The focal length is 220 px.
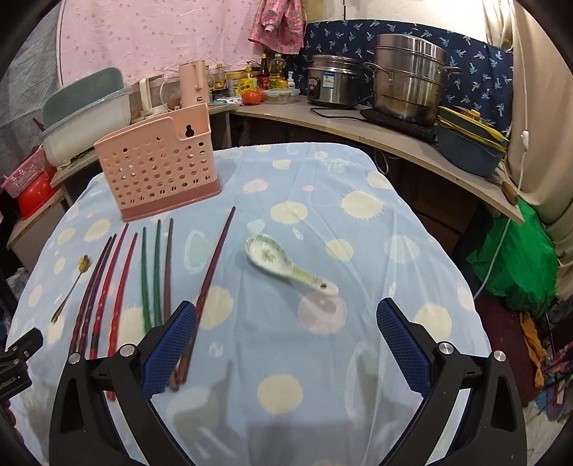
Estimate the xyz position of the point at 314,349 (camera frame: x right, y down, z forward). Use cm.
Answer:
(2.2, 9.0, 16.9)

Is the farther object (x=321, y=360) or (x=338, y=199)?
(x=338, y=199)

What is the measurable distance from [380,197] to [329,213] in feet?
0.32

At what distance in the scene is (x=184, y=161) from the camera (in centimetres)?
28.9

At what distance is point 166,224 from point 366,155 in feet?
1.30

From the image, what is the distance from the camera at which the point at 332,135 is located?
630 mm

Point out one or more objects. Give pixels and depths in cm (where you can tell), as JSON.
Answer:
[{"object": "white ceramic spoon", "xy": [287, 265], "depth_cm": 23.5}, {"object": "rice cooker", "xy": [333, 85], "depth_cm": 77.4}, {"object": "steel steamer pot", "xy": [408, 82], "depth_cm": 49.7}, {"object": "green bag", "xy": [515, 258]}]

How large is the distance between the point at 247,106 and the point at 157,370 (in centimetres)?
106.1

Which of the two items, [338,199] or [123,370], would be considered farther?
[338,199]

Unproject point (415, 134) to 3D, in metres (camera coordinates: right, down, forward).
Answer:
(0.422, -0.352, 0.582)

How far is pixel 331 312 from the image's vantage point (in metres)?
0.20

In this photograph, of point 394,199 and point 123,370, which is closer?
point 123,370

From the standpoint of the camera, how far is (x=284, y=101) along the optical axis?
88.6cm

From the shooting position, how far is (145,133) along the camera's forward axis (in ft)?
0.76

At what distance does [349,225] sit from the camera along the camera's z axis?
0.926 feet

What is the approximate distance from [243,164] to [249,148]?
75 mm

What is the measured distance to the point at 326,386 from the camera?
0.14 metres

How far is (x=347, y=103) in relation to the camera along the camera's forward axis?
84.1 cm
